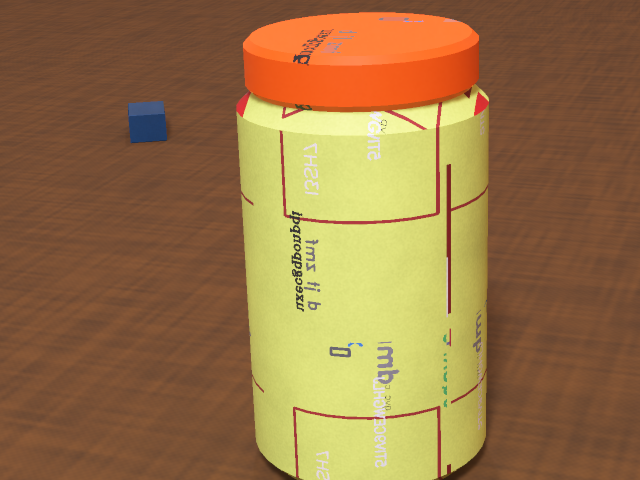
Prompt: Grasp planning: width of the block located at x=147, y=122?
Response: 2.1 cm.

Prompt: Need depth of the jar located at x=366, y=244 from the camera.
Response: 34.9 cm.

